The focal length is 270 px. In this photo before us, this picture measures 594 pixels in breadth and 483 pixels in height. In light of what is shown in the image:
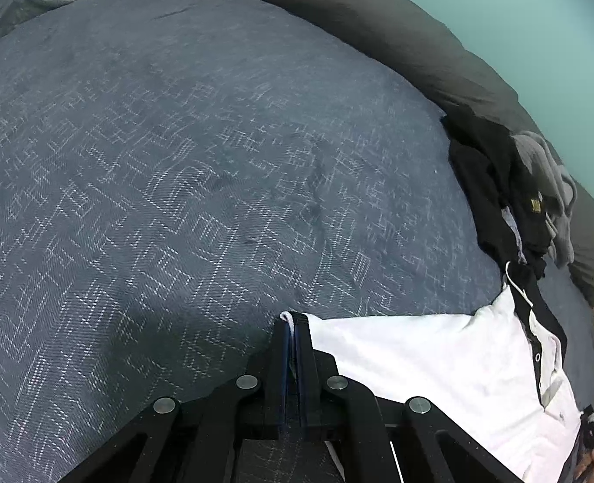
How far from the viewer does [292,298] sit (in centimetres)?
13.4

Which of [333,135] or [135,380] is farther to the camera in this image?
[333,135]

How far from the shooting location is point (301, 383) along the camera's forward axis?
0.07 metres

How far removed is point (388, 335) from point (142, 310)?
131 mm

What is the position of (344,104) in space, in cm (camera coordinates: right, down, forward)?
(5.4, -15.5, 27.0)

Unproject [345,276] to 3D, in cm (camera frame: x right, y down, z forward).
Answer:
(2.9, 2.0, 15.6)

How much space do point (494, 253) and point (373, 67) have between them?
36.8cm

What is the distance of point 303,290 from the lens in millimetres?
139

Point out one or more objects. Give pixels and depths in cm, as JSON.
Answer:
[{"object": "dark blue-grey patterned bedspread", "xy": [158, 178], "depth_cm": 13.4}, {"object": "white polo shirt", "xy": [440, 357], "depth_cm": 15.1}]

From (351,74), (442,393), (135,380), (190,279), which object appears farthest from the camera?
(351,74)

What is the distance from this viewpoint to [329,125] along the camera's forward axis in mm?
232

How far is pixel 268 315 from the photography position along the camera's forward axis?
0.12 meters

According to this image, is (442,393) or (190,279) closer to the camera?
(190,279)

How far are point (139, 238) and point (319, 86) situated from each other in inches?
10.04

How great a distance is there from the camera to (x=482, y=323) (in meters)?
0.19

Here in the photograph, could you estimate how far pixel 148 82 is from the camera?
6.67 inches

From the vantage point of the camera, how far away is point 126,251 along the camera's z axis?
109mm

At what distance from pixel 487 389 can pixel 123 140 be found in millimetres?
340
